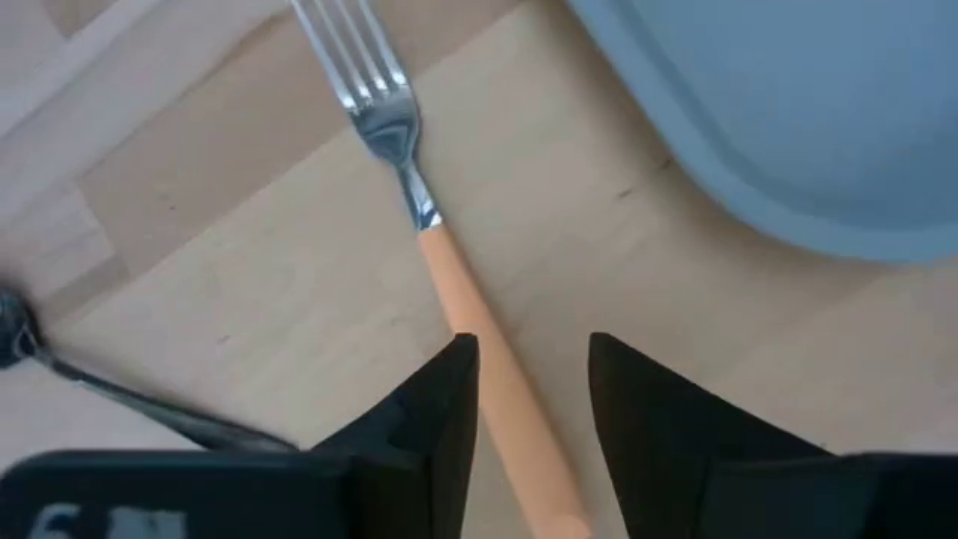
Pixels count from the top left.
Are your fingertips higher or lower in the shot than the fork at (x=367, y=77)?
lower
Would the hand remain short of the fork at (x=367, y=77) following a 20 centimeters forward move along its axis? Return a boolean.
false
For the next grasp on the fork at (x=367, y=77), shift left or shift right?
left
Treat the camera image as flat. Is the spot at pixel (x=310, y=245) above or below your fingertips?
above
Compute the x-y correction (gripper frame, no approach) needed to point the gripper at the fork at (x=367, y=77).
left: 5.3 centimeters; up: 6.3 centimeters
